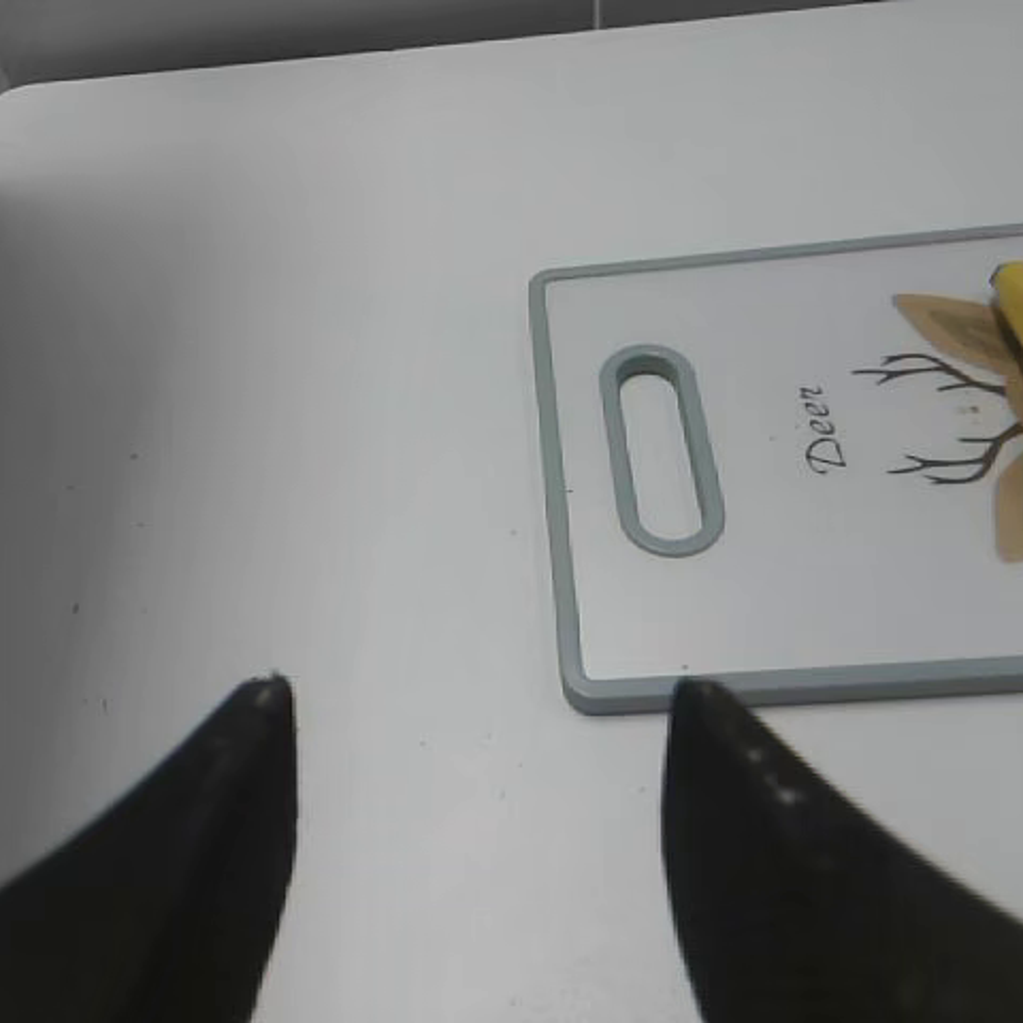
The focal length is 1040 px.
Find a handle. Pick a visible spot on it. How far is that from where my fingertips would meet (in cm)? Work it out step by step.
Where the fingertips would meet: at (480, 763), depth ≈ 12.0 cm
Handle: at (646, 361), depth ≈ 45.1 cm
Ahead = object depth - fingertip depth = 45.1 - 12.0 = 33.1 cm
Right of the fingertips ≈ 7.8 cm
Down from the fingertips ≈ -8.4 cm
Straight-line distance = sqrt(ahead^2 + right^2 + down^2) = sqrt(33.1^2 + 7.8^2 + (-8.4)^2) = 35.0 cm
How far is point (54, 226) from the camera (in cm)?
55.1
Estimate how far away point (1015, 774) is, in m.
0.334
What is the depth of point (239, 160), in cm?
57.5
